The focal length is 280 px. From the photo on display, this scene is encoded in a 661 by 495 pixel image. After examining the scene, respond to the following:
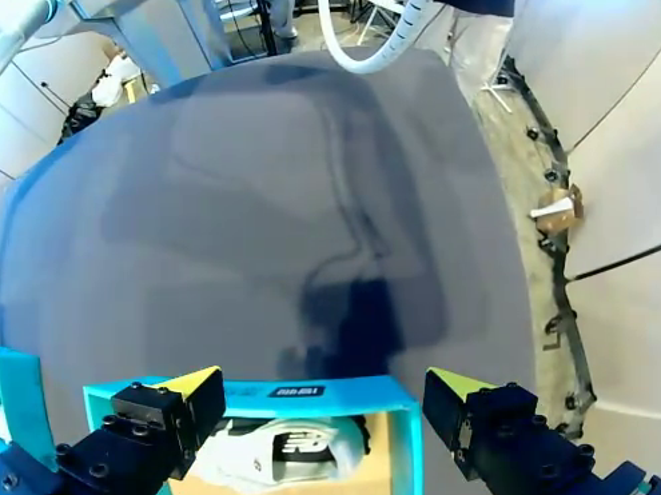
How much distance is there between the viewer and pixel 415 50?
1.698ft

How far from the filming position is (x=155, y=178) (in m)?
0.448

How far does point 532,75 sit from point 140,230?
2197mm

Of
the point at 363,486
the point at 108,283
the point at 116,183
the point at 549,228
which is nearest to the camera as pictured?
the point at 363,486

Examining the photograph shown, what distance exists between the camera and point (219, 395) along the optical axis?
0.318 ft

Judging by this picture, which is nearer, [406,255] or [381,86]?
[406,255]

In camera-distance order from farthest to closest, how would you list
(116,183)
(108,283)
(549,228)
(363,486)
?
(549,228) → (116,183) → (108,283) → (363,486)

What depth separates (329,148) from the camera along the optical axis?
1.433 ft

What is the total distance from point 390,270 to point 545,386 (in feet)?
4.146

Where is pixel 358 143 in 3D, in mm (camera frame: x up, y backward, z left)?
(170, -437, -46)

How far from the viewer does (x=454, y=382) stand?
0.278 ft

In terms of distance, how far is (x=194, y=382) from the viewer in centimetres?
8.3

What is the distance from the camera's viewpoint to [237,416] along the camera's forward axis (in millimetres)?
266

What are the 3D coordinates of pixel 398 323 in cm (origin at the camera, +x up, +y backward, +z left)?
(-9.9, -35.2, -8.9)

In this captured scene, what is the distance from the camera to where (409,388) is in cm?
32.6

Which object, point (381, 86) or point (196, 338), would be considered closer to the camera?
point (196, 338)

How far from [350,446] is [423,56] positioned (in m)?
0.714

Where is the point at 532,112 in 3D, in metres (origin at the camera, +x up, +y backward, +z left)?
(0.944, -1.396, -1.367)

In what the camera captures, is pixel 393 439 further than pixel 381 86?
No

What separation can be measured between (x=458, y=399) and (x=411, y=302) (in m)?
0.294

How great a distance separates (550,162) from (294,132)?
1671 millimetres

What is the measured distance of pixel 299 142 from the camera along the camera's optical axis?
1.457 feet

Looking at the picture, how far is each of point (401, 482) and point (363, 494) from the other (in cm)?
9.7
